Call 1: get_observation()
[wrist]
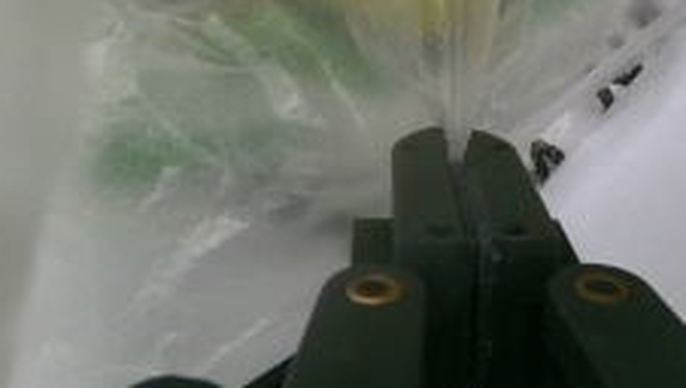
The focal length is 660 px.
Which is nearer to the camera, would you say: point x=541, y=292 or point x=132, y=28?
point x=541, y=292
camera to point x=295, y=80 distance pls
126 mm
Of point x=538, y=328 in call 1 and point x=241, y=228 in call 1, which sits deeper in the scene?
point x=241, y=228 in call 1
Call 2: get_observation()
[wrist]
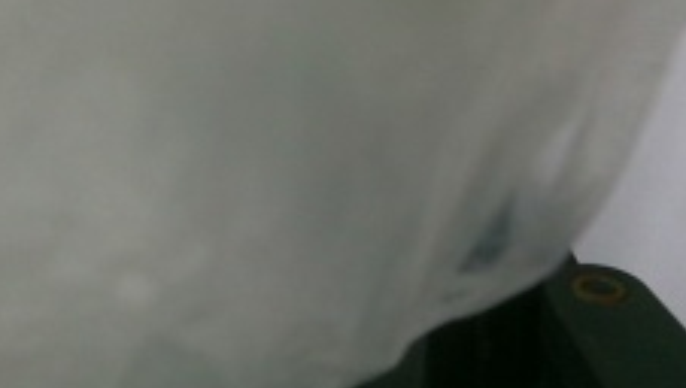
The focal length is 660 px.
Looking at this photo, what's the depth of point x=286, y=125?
105 mm
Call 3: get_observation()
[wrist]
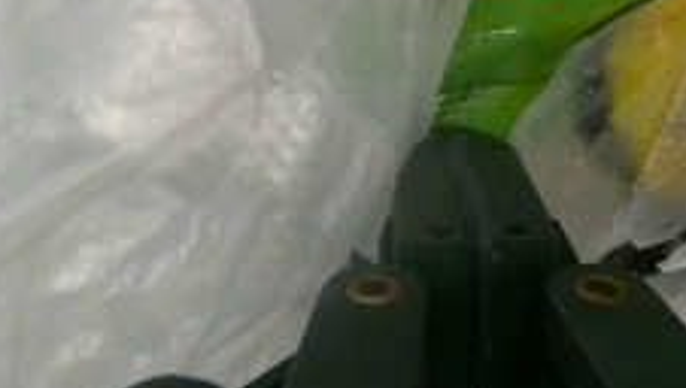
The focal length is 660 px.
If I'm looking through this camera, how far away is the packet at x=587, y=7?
93 mm
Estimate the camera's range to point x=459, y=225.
78 mm
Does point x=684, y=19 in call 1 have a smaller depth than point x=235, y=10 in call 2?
no
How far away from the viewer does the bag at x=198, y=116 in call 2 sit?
107 mm
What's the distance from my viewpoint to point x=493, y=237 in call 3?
72 mm
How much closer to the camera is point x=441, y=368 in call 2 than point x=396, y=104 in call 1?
44 mm
